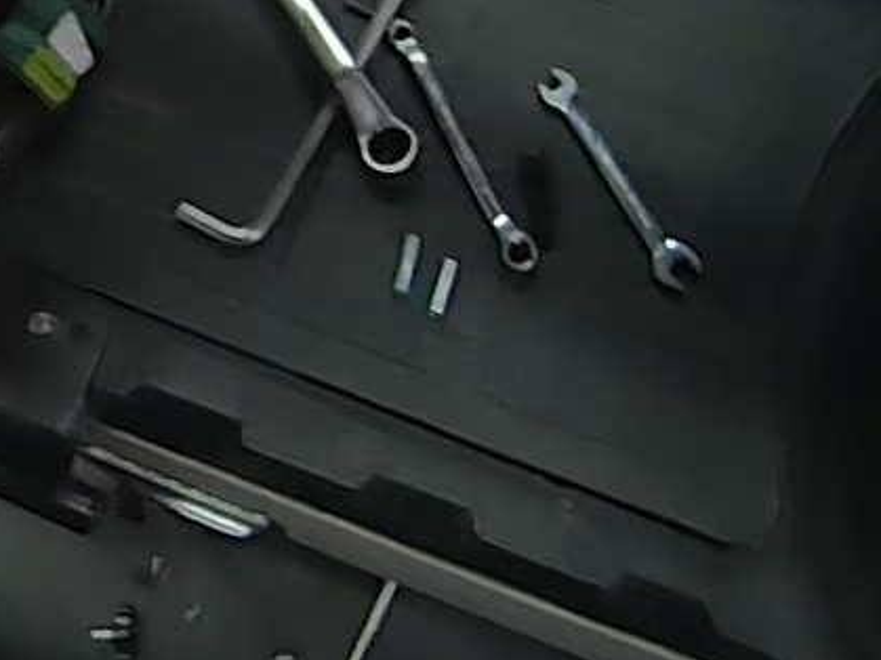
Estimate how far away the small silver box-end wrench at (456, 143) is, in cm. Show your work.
Opposite edges: (390, 27), (531, 273)
Physical size across the view ≈ 14.0 cm
Size in the image = √((531 - 390)² + (273 - 27)²) = 284 px
Focal length ≈ 1170 px
Distance = focal length · physical size / size in the image = 1170 · 14.0 / 284 = 57.7 cm
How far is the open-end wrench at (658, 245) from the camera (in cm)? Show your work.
Opposite edges: (541, 80), (688, 290)
Physical size across the view ≈ 12.5 cm
Size in the image = √((688 - 541)² + (290 - 80)²) = 256 px
Distance = focal length · physical size / size in the image = 1170 · 12.5 / 256 = 57.1 cm
